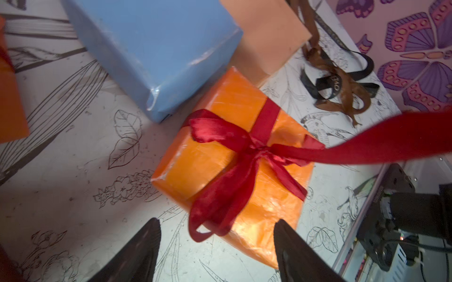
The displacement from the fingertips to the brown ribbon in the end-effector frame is 28 cm to the right, 3 cm up and 28 cm forward.
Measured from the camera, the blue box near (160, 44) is 14 cm away.
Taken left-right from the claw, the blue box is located 5 cm to the left.
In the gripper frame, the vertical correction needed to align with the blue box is 9 cm up.
